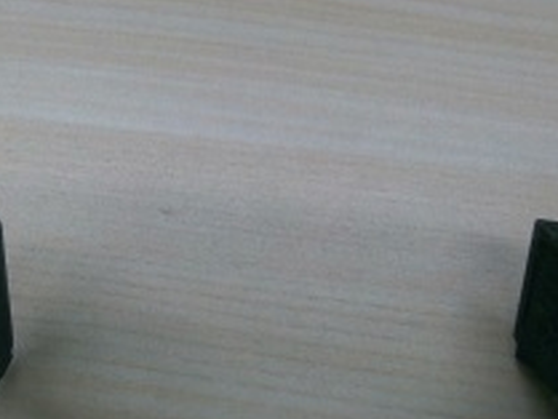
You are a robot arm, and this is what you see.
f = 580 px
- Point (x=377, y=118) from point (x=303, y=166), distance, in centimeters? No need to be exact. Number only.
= 2
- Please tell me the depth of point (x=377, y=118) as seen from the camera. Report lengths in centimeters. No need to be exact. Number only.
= 13
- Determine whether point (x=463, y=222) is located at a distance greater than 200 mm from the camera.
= no
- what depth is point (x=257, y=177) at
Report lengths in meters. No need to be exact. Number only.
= 0.12
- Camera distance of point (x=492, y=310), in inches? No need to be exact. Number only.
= 4
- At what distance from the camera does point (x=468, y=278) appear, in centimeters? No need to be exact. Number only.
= 11
